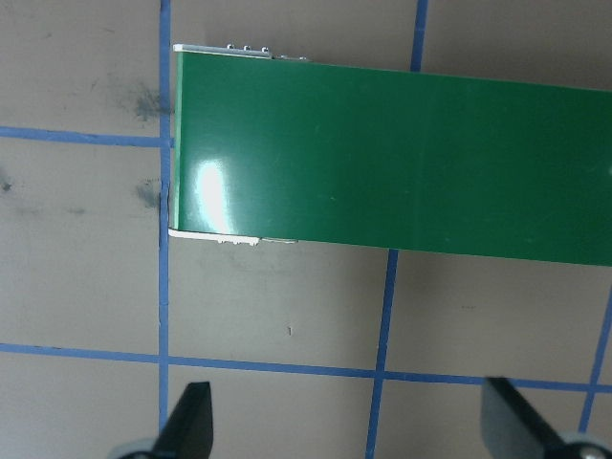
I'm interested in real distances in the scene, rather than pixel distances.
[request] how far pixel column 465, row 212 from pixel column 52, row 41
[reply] Approximately 42.6 centimeters.
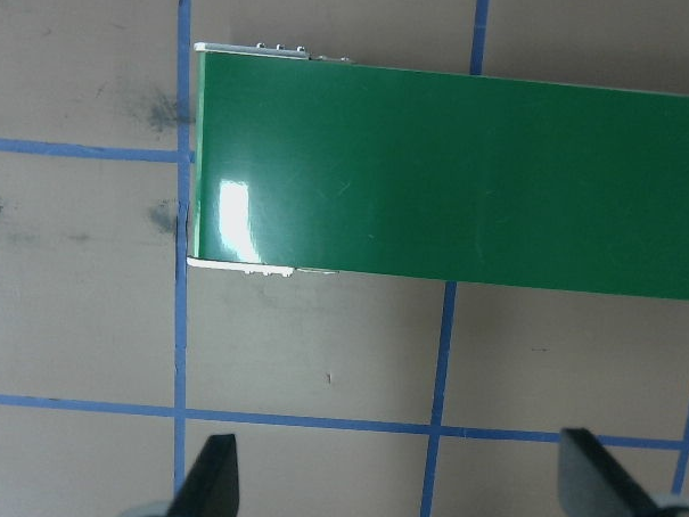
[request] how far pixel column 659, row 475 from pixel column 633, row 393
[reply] Approximately 9.3 centimeters.
